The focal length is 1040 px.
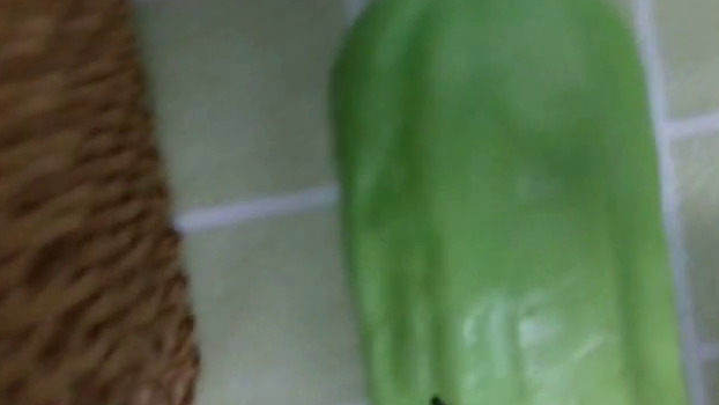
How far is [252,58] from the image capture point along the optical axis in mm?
177

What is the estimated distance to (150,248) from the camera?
0.511 feet

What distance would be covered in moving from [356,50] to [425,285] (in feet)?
0.13

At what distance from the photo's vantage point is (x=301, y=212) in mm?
179

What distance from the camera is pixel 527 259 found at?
168 mm

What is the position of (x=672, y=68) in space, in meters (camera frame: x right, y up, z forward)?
(0.054, 0.023, 0.181)

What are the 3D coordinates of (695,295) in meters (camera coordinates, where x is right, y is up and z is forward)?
(0.059, -0.017, 0.185)

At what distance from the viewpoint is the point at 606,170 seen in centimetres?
16.9

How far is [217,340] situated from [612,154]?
0.07 meters

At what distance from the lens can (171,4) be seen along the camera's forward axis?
176mm

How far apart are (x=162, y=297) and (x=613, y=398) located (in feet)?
0.25

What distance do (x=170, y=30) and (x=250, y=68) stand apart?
1.5cm

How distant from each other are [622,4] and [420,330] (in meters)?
0.07

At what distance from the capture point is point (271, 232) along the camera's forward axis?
0.589 feet

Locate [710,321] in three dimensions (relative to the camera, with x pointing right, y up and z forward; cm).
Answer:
(6.2, -2.1, 18.6)

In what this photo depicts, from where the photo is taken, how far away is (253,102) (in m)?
0.18

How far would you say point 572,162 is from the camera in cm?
16.8
